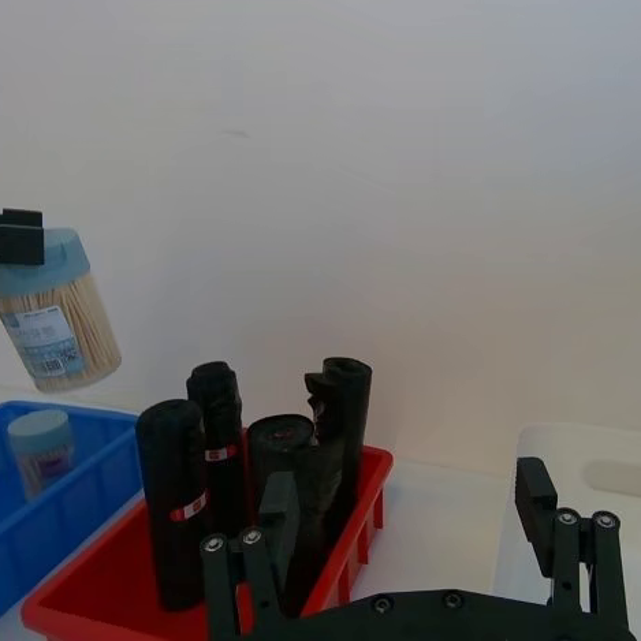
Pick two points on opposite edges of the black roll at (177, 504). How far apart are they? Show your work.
Actual span ~ 4.0 cm
Opposite edges: (148, 508), (206, 502)
Span in the image = sqrt((206 - 148)**2 + (508 - 502)**2) = 58 px
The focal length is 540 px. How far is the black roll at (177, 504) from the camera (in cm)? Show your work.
Depth = focal length * actual span / span in the image = 540 * 4.0 / 58 = 37.2 cm
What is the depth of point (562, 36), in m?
0.444
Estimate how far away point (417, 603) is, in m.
0.118
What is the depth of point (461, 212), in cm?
51.4
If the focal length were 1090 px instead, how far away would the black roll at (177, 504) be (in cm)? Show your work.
Depth = focal length * actual span / span in the image = 1090 * 4.0 / 58 = 75.2 cm
